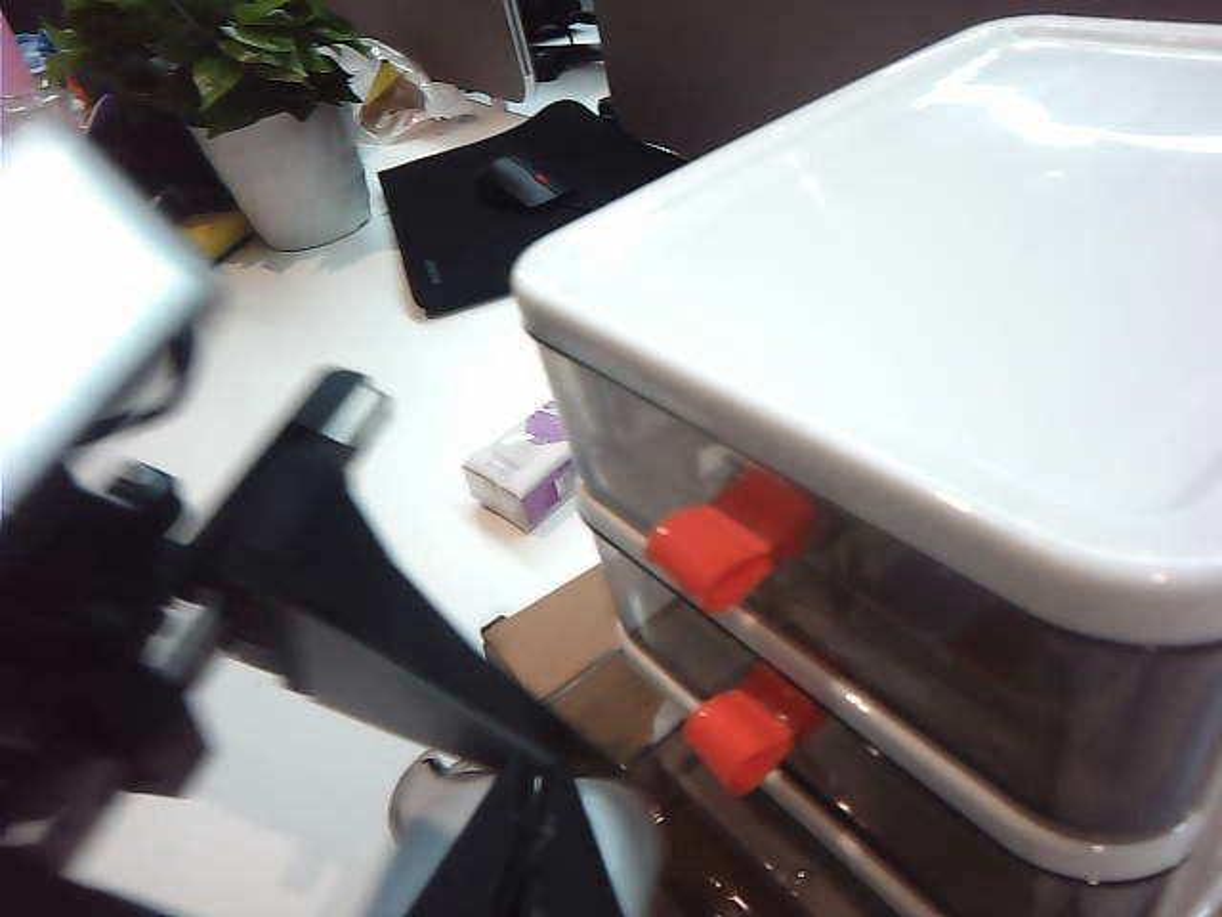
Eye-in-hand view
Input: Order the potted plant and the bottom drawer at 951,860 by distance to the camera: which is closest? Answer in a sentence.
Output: Comparing the potted plant and the bottom drawer at 951,860, the smaller distance from the camera belongs to the bottom drawer.
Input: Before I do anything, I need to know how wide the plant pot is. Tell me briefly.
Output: Width-wise, the plant pot comes in at 12.9 centimeters.
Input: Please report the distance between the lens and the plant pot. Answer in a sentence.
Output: The z-distance from the camera to the plant pot is 85.4 centimeters.
